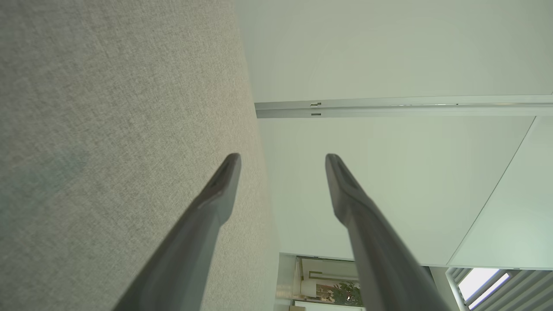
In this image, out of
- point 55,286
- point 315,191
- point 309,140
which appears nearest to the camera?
point 55,286

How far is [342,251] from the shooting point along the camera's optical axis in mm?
1203

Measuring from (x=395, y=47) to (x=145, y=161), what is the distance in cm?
70.0

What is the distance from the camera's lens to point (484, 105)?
63.0 centimetres

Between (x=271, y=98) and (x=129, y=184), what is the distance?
65.3 cm

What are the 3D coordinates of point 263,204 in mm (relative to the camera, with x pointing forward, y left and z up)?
(467, 27, -123)

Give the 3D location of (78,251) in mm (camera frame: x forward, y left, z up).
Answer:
(112, 110, -57)

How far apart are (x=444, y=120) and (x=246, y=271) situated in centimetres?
76.6

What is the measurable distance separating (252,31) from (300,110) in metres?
0.30

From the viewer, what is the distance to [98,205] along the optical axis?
12.1cm

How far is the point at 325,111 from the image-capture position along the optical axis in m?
0.75

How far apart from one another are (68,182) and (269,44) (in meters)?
0.65

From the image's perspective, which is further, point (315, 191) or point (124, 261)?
point (315, 191)

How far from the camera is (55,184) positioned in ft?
0.33

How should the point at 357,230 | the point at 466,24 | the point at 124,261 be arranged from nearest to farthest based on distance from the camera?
1. the point at 357,230
2. the point at 124,261
3. the point at 466,24

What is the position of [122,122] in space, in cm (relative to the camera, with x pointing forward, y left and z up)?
(13.3, 9.8, 1.7)

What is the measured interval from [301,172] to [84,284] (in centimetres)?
84.3

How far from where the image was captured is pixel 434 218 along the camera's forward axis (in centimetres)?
93.8

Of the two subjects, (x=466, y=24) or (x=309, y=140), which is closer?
(x=466, y=24)

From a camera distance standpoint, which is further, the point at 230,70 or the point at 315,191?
the point at 315,191

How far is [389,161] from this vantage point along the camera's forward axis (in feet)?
2.69

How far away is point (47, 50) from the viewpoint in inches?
3.68

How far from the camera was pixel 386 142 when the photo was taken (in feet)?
2.55
